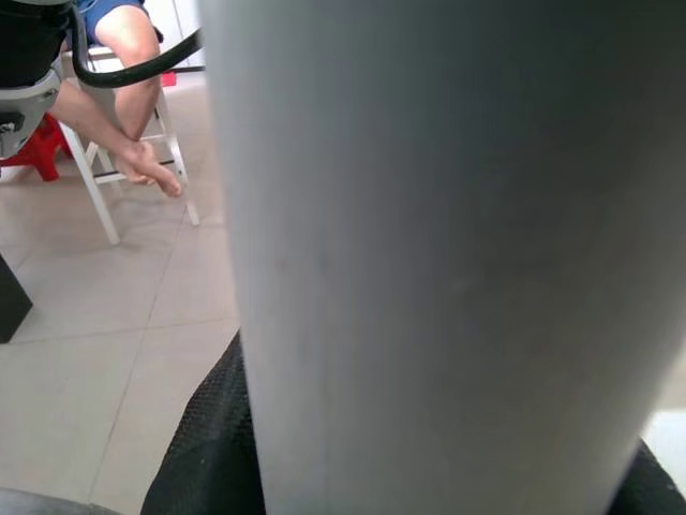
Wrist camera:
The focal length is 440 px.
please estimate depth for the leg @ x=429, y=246 5 centimetres
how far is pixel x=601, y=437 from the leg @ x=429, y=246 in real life 4 centimetres
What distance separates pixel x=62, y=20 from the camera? 21 centimetres
